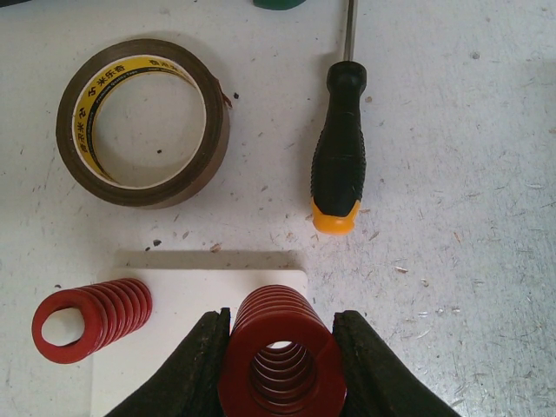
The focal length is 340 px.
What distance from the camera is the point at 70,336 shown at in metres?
0.132

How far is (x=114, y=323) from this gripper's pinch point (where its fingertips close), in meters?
0.093

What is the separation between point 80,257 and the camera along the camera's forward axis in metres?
0.207

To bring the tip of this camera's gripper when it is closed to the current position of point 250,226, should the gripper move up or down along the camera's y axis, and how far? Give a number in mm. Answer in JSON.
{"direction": "up", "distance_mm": 25}

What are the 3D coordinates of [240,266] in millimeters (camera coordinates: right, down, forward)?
(-26, 32, 202)

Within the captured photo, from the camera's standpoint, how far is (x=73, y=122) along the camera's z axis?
196 millimetres

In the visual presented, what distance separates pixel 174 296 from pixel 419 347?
142 mm

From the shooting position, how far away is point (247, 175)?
8.13 inches

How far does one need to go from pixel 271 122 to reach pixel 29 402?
22.2cm

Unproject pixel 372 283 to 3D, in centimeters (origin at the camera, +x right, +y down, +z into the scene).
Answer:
(5.2, 4.1, 19.7)

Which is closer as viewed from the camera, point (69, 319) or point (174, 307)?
point (69, 319)

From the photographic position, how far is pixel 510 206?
0.197 meters

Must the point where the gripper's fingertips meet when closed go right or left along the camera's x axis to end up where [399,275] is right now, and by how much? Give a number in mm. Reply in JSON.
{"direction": "right", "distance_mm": 67}

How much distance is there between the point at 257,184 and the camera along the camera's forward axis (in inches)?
8.10

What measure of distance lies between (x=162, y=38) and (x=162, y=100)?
0.042m

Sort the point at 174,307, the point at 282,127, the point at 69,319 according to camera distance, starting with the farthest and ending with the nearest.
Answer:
the point at 282,127
the point at 174,307
the point at 69,319

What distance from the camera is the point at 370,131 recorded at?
0.206 m

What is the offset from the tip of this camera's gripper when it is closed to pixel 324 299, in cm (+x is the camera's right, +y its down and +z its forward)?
(2.3, 1.7, 10.2)

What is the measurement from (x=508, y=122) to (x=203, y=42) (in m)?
0.195

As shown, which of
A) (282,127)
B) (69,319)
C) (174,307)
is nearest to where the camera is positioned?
(69,319)

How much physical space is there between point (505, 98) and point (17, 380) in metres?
0.340

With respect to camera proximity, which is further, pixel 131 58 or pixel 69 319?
pixel 131 58

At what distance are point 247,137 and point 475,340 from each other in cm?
17.8

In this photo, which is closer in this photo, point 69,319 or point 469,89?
point 69,319

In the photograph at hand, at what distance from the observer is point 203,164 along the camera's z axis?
0.189 metres

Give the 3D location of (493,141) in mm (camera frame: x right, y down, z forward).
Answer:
(126, -43, 201)

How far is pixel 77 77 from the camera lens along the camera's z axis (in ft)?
0.650
